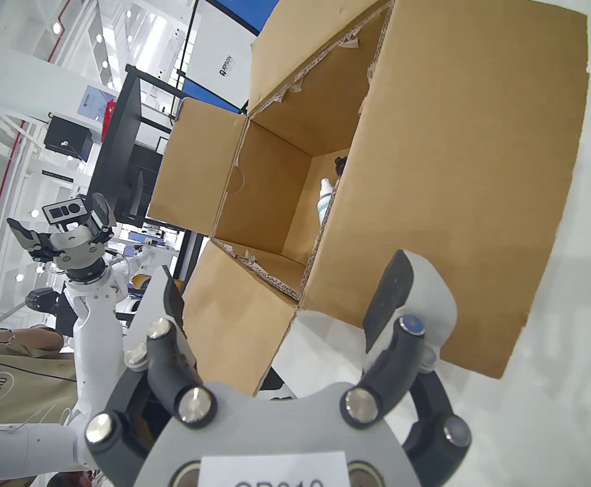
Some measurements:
Prompt: Need depth of pixel (444, 289) from the camera. [inches]
Response: 3 inches

Prompt: Estimate the distance from the camera to pixel (437, 236). [inches]
Response: 5 inches

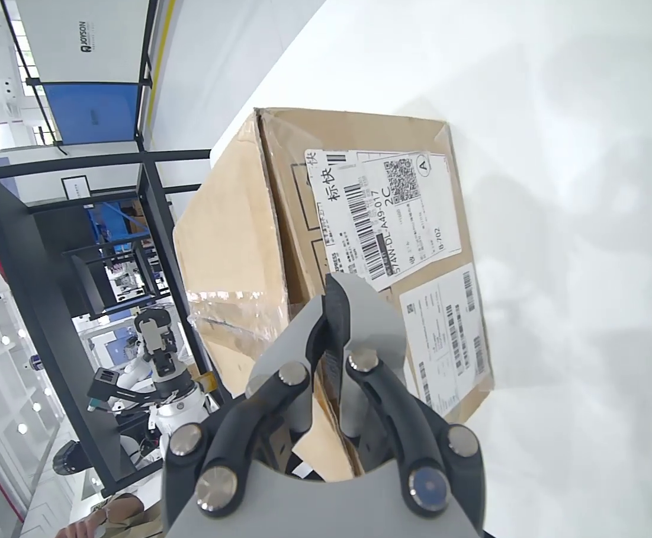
Prompt: Need depth of pixel (178, 390) from the camera. [inches]
Response: 18 inches

Prompt: Estimate the distance from the camera to pixel (581, 285). [inches]
Response: 7 inches

